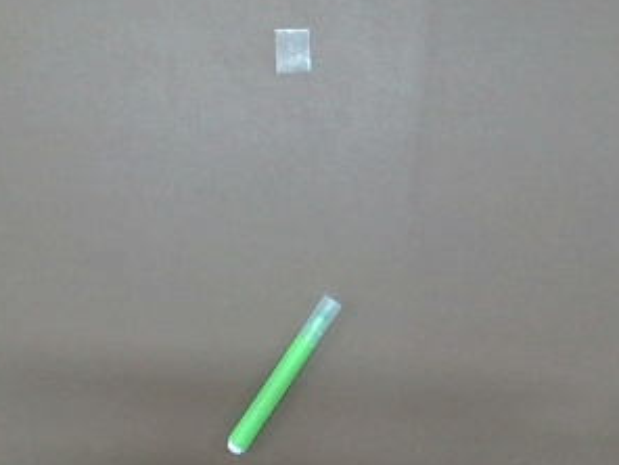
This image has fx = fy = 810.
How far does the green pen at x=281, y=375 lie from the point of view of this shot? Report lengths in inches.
22.4 inches

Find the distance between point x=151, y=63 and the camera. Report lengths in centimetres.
56.2 centimetres

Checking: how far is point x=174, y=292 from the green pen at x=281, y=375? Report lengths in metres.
0.096 metres

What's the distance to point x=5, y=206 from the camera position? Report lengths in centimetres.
56.2 centimetres

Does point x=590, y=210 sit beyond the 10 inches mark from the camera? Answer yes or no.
yes

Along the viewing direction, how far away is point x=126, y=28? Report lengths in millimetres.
559 millimetres

